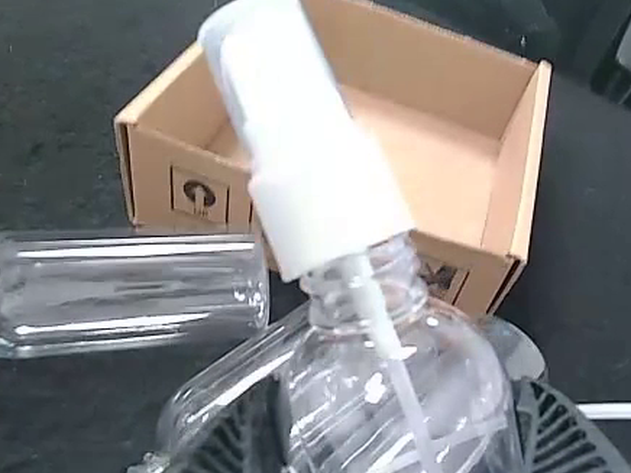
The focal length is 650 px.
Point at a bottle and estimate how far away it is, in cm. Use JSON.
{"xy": [35, 292], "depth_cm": 19.9}
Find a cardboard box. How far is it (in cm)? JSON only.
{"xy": [453, 107], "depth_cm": 37.0}
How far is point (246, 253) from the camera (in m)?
0.22
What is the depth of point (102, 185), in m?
0.29
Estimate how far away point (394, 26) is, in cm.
35.0
